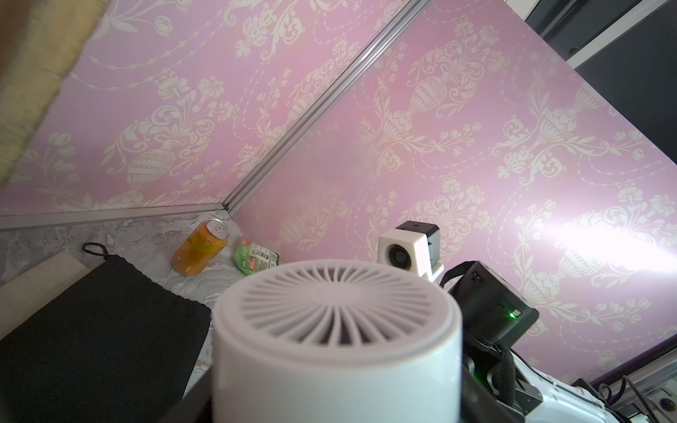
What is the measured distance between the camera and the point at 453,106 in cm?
65.0

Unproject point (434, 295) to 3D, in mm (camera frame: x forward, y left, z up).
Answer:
(76, -31, -26)

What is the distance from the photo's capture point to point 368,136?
0.709 meters

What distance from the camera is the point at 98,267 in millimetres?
367

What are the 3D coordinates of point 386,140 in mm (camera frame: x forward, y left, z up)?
(698, -148, 184)

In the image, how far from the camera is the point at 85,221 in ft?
1.366

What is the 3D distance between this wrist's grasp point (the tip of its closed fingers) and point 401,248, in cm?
10.1

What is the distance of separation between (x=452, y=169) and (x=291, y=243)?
0.531 m

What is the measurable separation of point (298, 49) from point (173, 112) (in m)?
0.275

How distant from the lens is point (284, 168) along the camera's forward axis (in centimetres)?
77.8

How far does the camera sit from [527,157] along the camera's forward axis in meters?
0.614

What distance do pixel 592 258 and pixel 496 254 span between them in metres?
0.210

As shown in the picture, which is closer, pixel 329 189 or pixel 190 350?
pixel 190 350

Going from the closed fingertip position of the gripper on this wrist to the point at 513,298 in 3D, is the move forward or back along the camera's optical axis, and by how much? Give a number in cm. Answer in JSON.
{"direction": "forward", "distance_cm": 11.0}

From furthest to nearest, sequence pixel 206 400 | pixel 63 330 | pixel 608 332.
pixel 608 332
pixel 63 330
pixel 206 400

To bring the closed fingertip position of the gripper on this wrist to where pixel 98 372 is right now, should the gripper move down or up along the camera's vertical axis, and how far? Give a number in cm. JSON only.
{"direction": "down", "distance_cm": 14.2}

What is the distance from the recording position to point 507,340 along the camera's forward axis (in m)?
0.215

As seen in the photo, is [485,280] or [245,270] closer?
[485,280]

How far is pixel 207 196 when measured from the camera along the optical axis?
0.706 meters

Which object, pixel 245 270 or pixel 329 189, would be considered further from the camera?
pixel 329 189

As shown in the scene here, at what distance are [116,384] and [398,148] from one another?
70.7cm

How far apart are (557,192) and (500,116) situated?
228 mm

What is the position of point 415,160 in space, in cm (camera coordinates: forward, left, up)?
(68.1, -22.8, 12.8)

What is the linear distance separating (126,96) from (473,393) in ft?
1.584

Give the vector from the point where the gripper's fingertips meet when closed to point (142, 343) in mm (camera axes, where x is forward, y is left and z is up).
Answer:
(252, 283, -136)

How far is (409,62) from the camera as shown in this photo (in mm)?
671

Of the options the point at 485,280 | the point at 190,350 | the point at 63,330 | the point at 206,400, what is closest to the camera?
the point at 206,400
